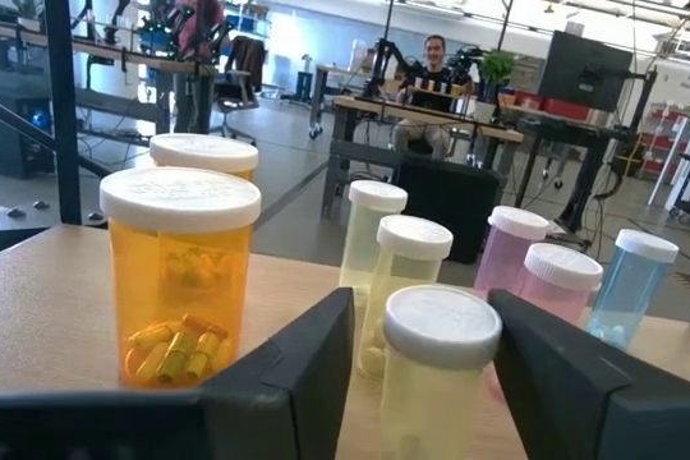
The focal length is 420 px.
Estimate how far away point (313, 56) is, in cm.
476.3
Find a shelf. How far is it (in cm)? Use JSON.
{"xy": [36, 307], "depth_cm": 16.5}
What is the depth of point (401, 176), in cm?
248.3
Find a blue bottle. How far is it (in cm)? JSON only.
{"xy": [624, 288], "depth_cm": 20.9}
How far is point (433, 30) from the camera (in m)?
4.12
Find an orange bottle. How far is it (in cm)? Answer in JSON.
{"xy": [180, 276], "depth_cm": 12.4}
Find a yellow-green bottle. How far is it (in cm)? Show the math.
Location: (438, 371)
Opposite edges: (385, 371), (481, 374)
Size in pixels = sqrt((481 - 385)**2 + (374 - 371)**2) = 96 px
True size ~ 2.2 cm
Depth = focal length * true size / size in pixels = 420 * 2.2 / 96 = 9.6 cm
